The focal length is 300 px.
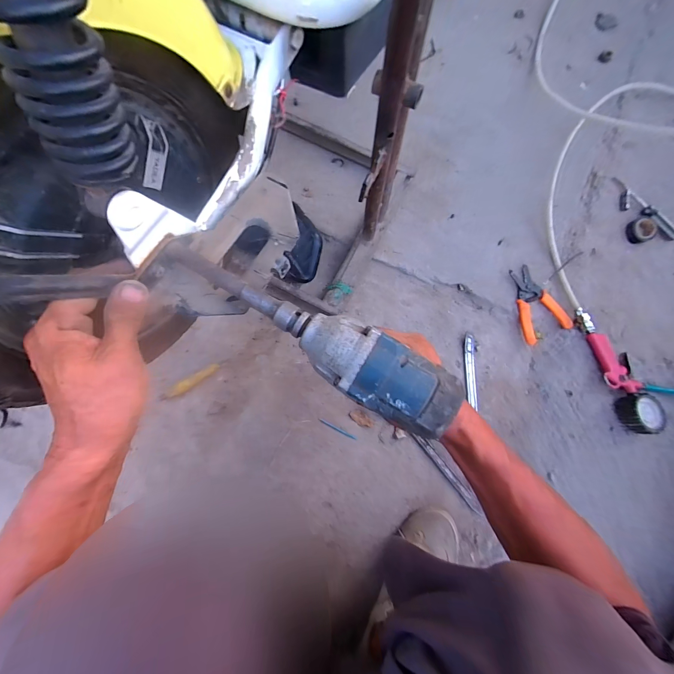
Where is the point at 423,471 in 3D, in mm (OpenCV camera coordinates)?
(157, 246, 547)

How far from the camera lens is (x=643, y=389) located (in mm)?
574

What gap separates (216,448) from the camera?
54.2 centimetres

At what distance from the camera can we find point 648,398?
551 millimetres

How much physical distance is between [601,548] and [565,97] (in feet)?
2.820

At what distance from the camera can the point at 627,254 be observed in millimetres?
645

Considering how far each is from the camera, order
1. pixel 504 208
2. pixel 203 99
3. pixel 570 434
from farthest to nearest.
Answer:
pixel 504 208 > pixel 570 434 > pixel 203 99

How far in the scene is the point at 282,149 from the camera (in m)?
0.659

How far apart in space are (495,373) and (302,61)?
0.589 meters

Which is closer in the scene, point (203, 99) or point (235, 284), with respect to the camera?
point (235, 284)

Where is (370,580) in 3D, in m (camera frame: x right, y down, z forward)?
(0.057, 0.410, 0.507)

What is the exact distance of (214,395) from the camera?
1.851ft

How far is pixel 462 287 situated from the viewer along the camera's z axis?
621mm

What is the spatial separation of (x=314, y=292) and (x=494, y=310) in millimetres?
369

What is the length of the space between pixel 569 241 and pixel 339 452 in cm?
65.3

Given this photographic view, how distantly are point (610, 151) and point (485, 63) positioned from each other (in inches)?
13.77

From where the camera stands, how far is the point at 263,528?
0.503 m

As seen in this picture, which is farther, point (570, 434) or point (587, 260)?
point (587, 260)

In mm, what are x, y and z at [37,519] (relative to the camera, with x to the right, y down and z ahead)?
(-204, 124, 205)

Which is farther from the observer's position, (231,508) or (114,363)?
(231,508)

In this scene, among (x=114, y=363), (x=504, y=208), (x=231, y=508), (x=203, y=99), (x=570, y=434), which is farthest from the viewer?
(x=504, y=208)

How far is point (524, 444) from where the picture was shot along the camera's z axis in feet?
1.865
